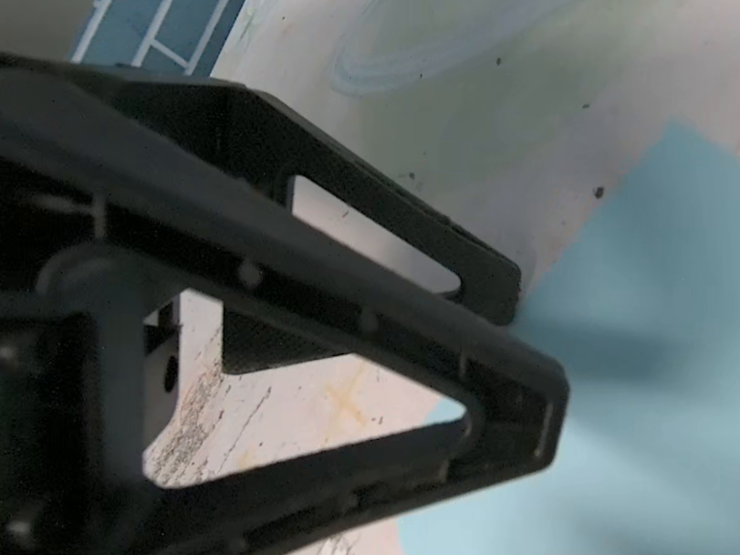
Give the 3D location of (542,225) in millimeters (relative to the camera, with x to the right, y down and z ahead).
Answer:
(47, -13, 161)

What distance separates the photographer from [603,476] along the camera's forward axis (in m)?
0.116

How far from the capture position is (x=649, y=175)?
138 millimetres

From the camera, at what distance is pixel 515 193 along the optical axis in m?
0.176

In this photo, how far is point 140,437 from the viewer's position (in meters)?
0.089

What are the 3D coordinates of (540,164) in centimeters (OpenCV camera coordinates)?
(5.0, -3.0, 17.2)

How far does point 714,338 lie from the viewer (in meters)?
0.108

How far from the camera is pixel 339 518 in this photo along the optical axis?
3.84 inches

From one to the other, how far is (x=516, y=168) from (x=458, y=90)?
0.058m

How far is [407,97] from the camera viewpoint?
0.260 m

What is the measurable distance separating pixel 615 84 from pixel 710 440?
96 mm

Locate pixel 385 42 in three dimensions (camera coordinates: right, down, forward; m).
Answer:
(0.011, -0.101, 0.300)

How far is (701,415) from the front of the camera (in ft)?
0.340

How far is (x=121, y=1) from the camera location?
641mm
